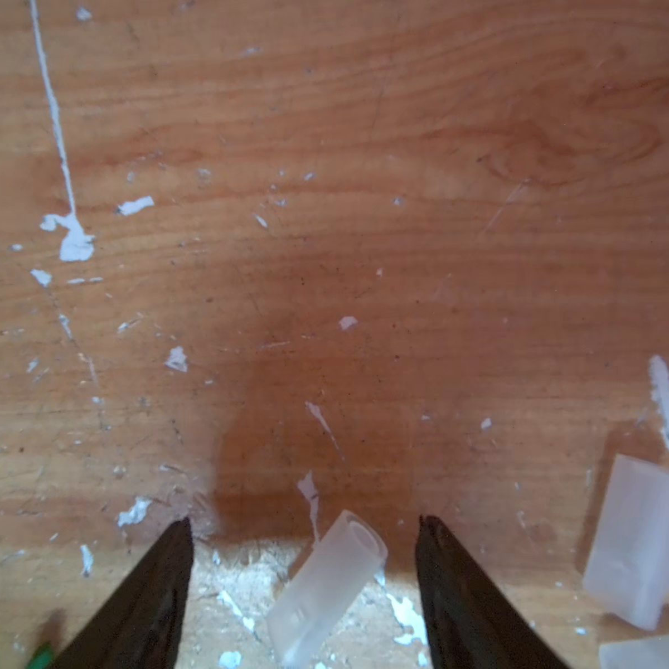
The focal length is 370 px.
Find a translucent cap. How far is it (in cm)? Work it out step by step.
Position in the image: (349, 553)
Endpoints: (297, 573), (346, 610)
Size in the image = √((346 - 297)² + (610 - 573)²) = 61 px
Actual size ≈ 1.7 cm
Distance from the camera = focal length × actual size / size in the image = 370 × 1.7 / 61 = 10.3 cm
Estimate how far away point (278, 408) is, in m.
0.109
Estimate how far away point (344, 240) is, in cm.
10.6
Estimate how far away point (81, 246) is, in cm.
11.0
